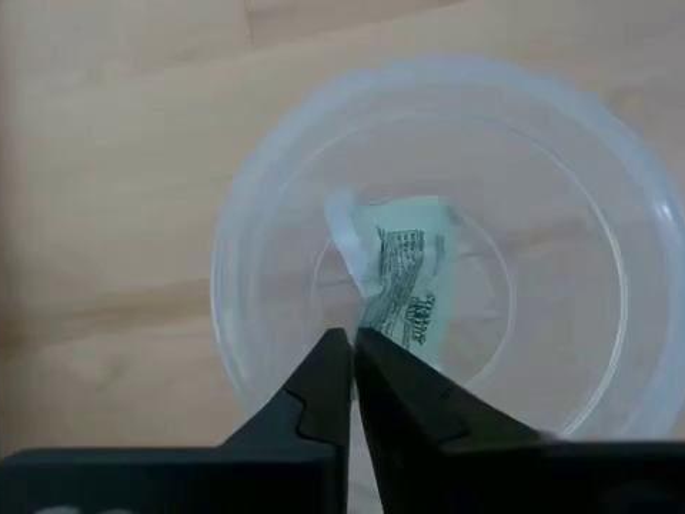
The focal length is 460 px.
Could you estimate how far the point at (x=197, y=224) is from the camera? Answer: 15.9 centimeters
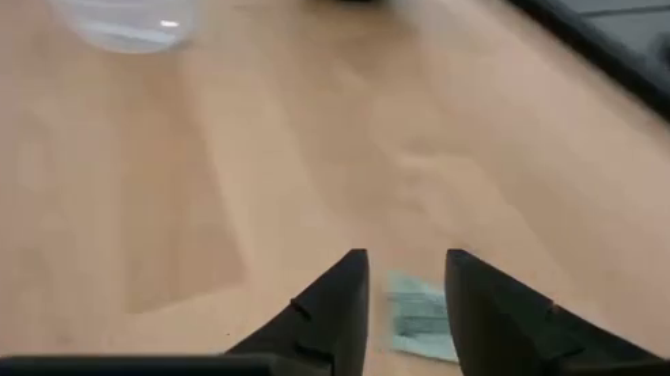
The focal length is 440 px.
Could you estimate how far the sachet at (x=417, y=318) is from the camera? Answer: 18.3 centimeters
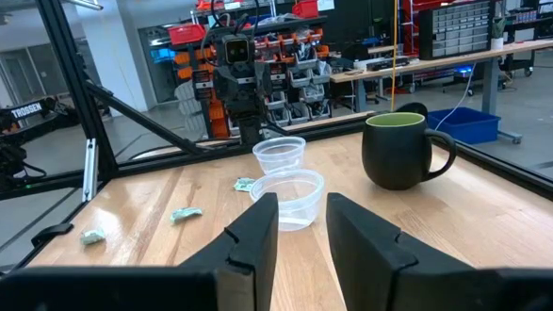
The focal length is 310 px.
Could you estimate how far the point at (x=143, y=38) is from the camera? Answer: 504.6 centimeters
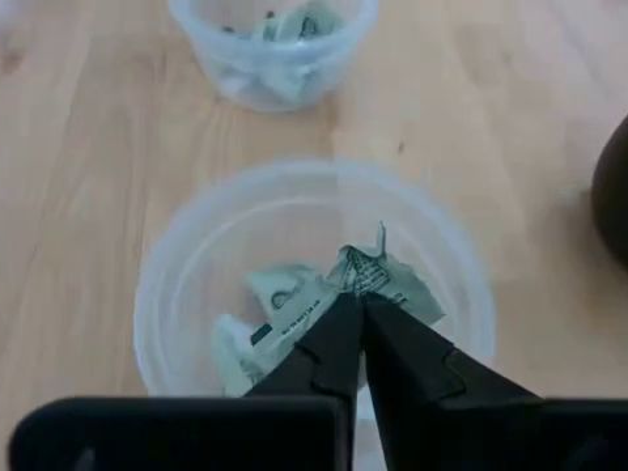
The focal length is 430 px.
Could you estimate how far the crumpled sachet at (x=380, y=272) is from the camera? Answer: 11.4 centimeters
